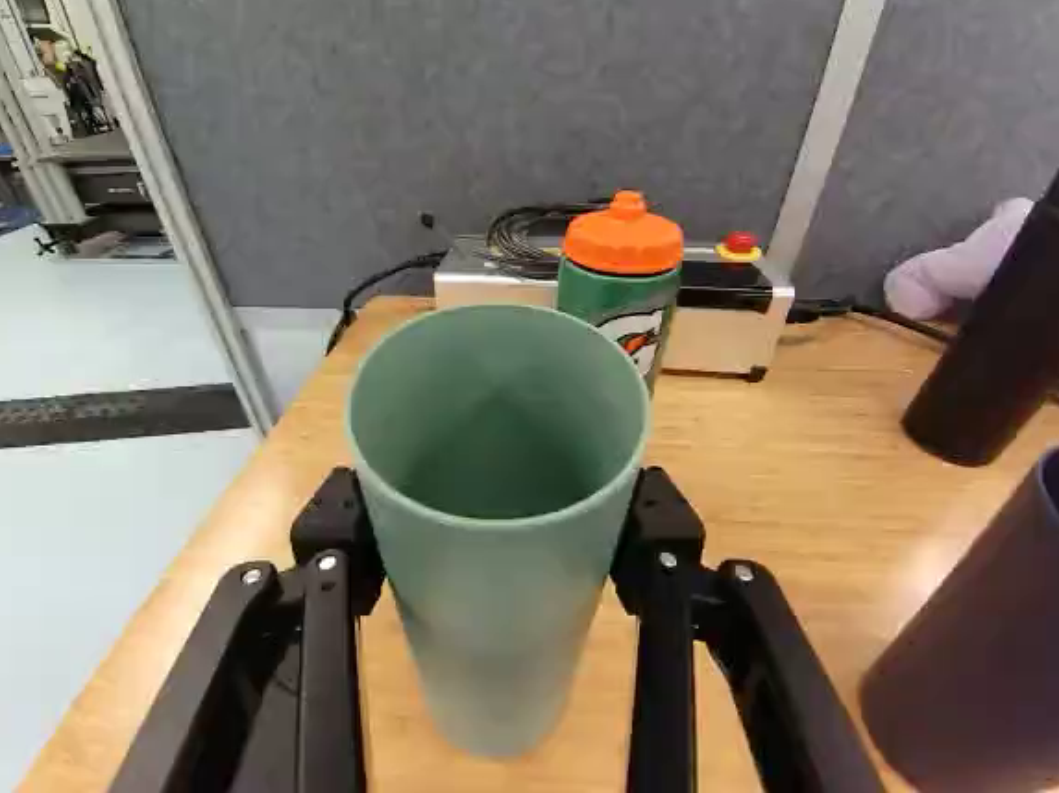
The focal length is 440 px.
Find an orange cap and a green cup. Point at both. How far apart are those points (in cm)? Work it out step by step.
Orange cap: at (625, 239), depth ≈ 23.9 cm
Green cup: at (498, 418), depth ≈ 16.4 cm
Gap in the image plane ≈ 11.2 cm
Depth gap = 23.9 - 16.4 = 7.5 cm
Straight-line distance = √(gap in the image plane² + depth gap²) = √(11.2² + 7.5²) = 13.5 cm
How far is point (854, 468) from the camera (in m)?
0.362
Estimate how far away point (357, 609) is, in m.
0.121
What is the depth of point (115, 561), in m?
1.050
